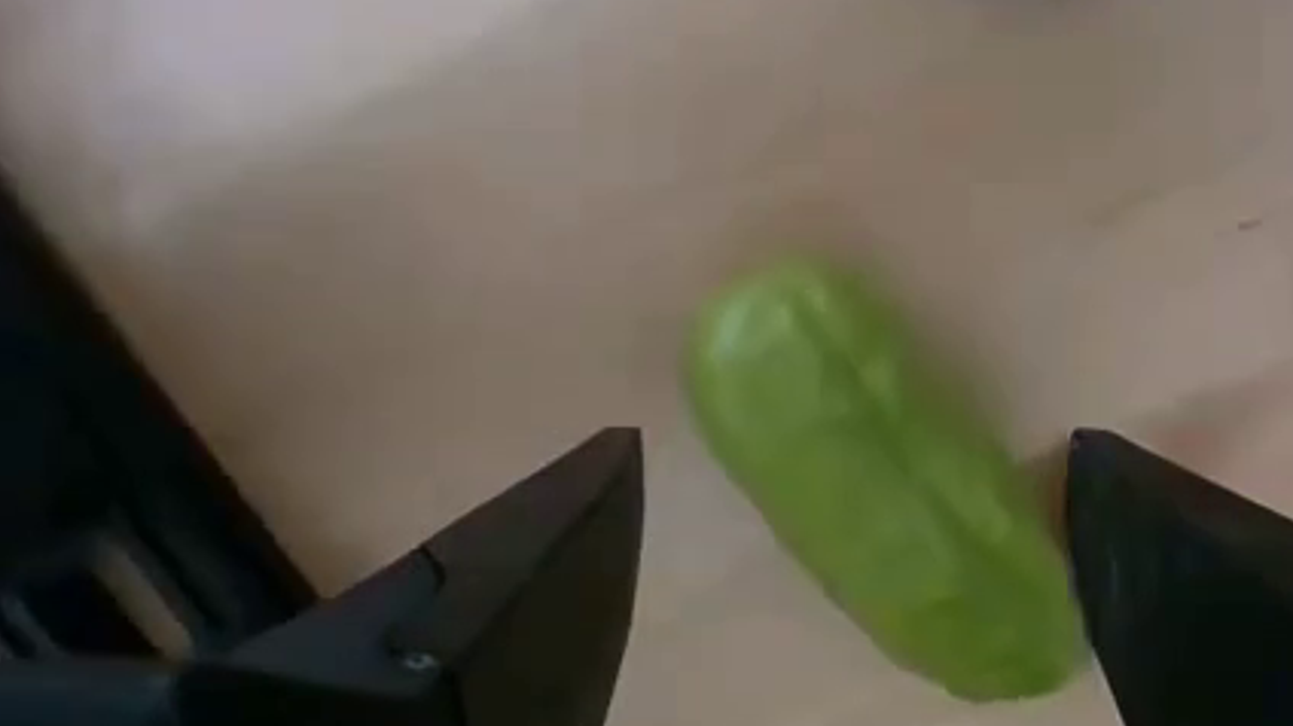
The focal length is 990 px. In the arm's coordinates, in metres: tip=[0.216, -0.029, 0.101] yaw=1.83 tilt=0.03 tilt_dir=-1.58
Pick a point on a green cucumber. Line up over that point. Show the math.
Green cucumber: at (879, 477)
Spot straight below the gripper: (797, 213)
Gap right in the picture ≈ 0.015 m
Gap up in the picture ≈ -0.043 m
Picture right, in the arm's axes = (cos(yaw), sin(yaw)) = (cos(1.83), sin(1.83)) = (-0.256, 0.967)
Picture up, in the arm's axes = (-sin(yaw), cos(yaw)) = (-0.967, -0.256)
Move = gap right × picture right + gap up × picture up = 0.015 × (-0.256, 0.967) + (-0.043) × (-0.967, -0.256) = (0.038, 0.026) m
New position = tip + move = (0.216, -0.029) + (0.038, 0.026) = (0.254, -0.003) m
Length of the move = √(0.038² + 0.026²) = 0.046 m
Lined up to begin with (within 0.02 m)? 0.046 ≥ 0.02, so no
